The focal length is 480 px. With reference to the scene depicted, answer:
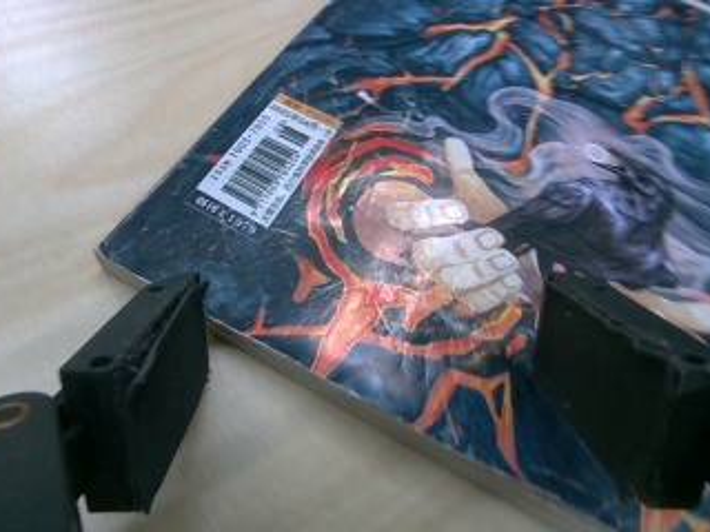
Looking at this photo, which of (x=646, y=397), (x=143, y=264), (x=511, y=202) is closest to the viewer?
(x=646, y=397)

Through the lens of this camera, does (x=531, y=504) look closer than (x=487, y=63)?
Yes

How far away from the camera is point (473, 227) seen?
0.366ft

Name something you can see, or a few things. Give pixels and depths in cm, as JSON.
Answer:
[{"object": "cover", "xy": [487, 145], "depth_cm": 13.1}, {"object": "barcode label", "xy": [267, 162], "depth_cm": 11.3}]

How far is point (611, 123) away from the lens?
0.480ft

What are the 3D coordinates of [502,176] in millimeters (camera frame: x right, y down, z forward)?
(37, -23, 124)

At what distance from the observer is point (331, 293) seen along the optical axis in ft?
0.322

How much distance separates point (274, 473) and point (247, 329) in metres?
0.030

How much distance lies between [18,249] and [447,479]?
0.108 metres

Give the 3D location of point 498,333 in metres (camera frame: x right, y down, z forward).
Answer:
(0.028, 0.014, 0.097)

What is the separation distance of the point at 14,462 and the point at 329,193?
0.256 ft

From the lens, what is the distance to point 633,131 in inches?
5.73

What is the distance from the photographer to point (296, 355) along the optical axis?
101 mm

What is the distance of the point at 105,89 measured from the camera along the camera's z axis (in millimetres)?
132

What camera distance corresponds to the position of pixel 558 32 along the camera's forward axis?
0.170 metres

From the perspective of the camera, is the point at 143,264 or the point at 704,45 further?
the point at 704,45

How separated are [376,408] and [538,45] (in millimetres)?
136

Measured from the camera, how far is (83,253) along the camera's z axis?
0.109 metres
